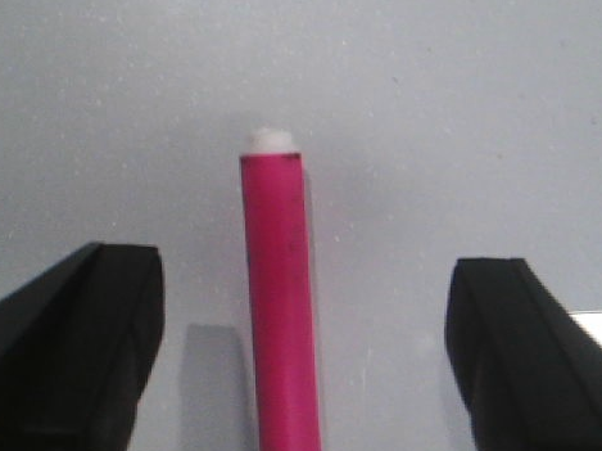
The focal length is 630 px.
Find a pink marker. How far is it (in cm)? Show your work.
Pixel: (270, 166)
Opposite edges: (252, 311), (310, 307)
Span in pixels = √((310 - 252)² + (311 - 307)²) = 58 px
Physical span ≈ 1.5 cm
Depth = focal length × physical span / span in pixels = 630 × 1.5 / 58 = 16.3 cm
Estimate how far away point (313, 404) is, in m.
0.156
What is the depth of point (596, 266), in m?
0.167
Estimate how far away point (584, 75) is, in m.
0.168
